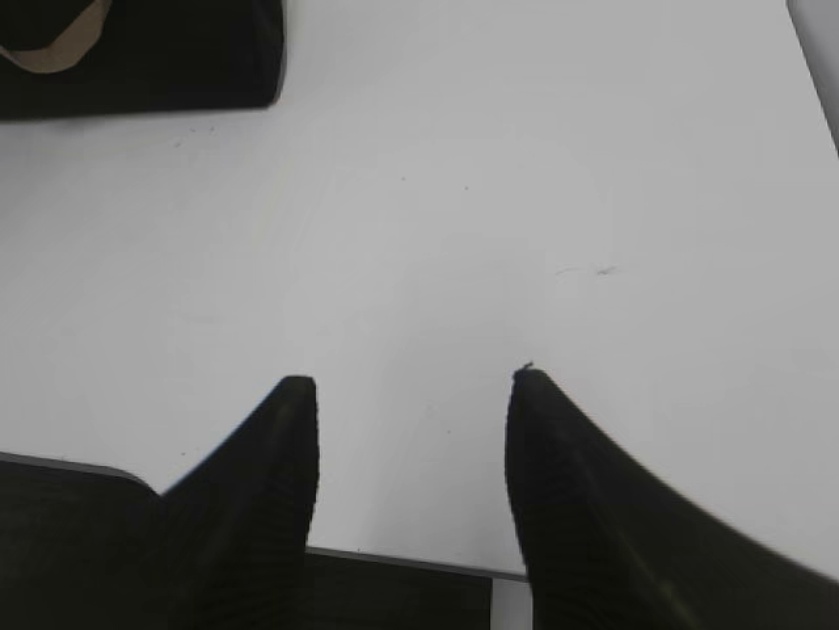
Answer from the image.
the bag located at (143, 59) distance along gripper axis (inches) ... 14.0
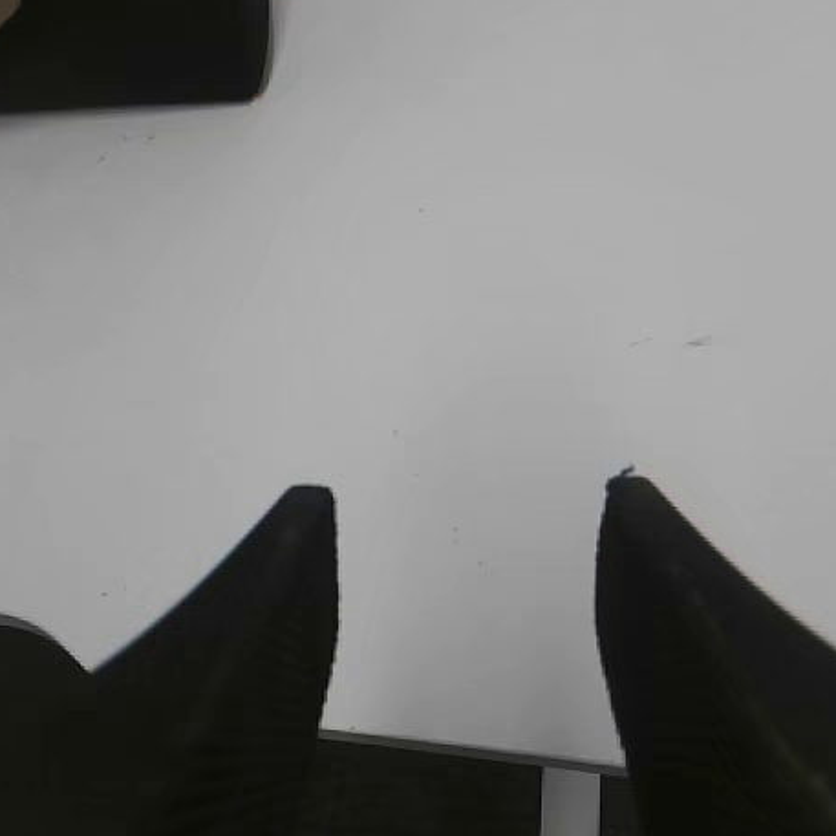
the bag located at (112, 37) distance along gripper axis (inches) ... 13.9
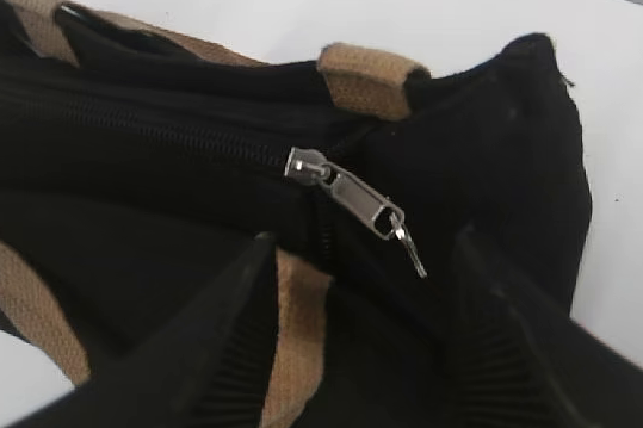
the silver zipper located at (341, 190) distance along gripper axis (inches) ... 0.8
